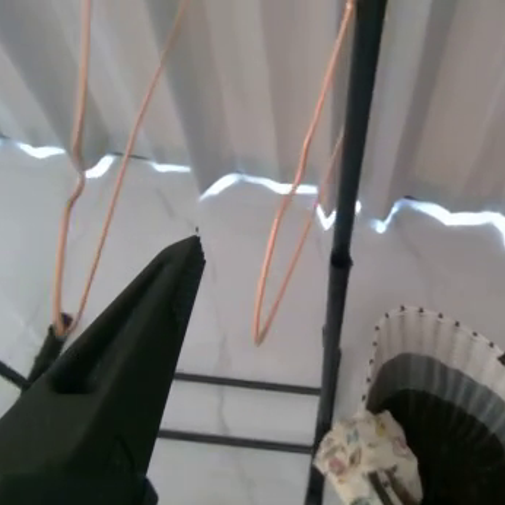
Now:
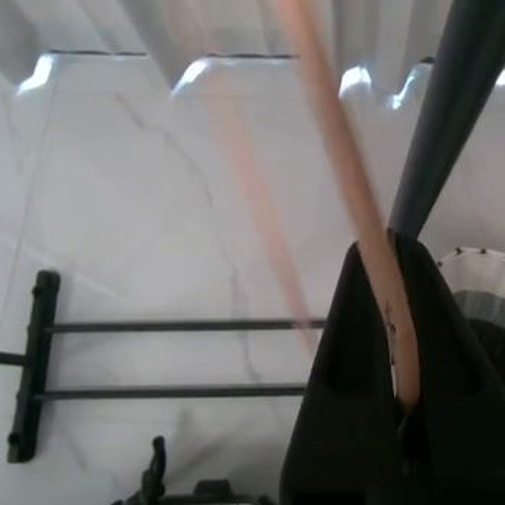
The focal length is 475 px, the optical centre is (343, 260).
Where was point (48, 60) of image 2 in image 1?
[110, 159]
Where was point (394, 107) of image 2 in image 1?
[379, 231]
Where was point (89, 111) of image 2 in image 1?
[134, 199]
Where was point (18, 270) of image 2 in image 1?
[39, 312]
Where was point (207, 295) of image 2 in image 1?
[197, 354]
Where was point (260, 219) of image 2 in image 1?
[254, 299]
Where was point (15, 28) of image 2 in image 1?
[96, 132]
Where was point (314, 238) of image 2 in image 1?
[296, 320]
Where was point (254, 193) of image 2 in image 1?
[253, 278]
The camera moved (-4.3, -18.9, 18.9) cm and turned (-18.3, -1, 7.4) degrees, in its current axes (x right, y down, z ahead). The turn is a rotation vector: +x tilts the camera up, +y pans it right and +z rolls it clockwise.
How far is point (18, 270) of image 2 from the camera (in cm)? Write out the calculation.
Same point in image 1: (39, 312)
Lens distortion: small
Without the rotation = (39, 312) rotated by (18.3, 1, -7.4) degrees = (49, 198)
Shift in y = 198 - 270 = -72 px
Pixels from centre = 198 - 260 = -62 px
Depth = (focal length · move down - pixels from centre · move ahead) / shift = (475 · (-18.9) - (-62) · 18.9) / (-72) = (-8977.5 - (-1171.8)) / (-72) = -7805.7 / (-72) = 108.4 cm
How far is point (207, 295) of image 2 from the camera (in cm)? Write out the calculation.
Same point in image 1: (197, 354)
Lens distortion: small
Without the rotation = (197, 354) rotated by (18.3, 1, -7.4) degrees = (212, 218)
Shift in y = 218 - 295 = -77 px
Pixels from centre = 218 - 260 = -42 px
Depth = (focal length · move down - pixels from centre · move ahead) / shift = (475 · (-18.9) - (-42) · 18.9) / (-77) = (-8977.5 - (-793.8)) / (-77) = -8183.7 / (-77) = 106.3 cm
